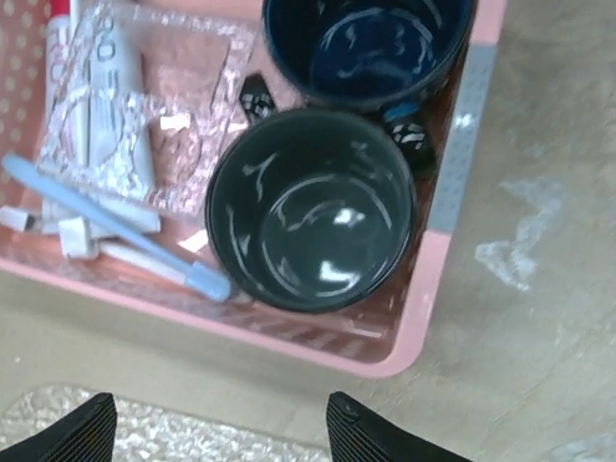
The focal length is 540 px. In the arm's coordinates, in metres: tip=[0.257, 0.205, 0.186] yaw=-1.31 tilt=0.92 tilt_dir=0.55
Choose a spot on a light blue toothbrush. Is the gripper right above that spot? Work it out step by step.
Light blue toothbrush: pixel (117, 226)
Where the gripper would land: (331, 365)
Gap right in the image ≈ -0.120 m
Gap up in the image ≈ 0.084 m
Image right, in the arm's axes = (cos(yaw), sin(yaw)) = (cos(-1.31), sin(-1.31)) = (0.258, -0.966)
Image up, in the arm's axes = (-sin(yaw), cos(yaw)) = (0.966, 0.258)
Move = gap right * image right + gap up * image up = -0.120 * (0.258, -0.966) + 0.084 * (0.966, 0.258) = (0.050, 0.138) m
New position = tip + move = (0.257, 0.205) + (0.050, 0.138) = (0.307, 0.343) m
Length of the move = sqrt(0.050^2 + 0.138^2) = 0.147 m
Lined up (within 0.02 m)? 0.147 >= 0.02, so no
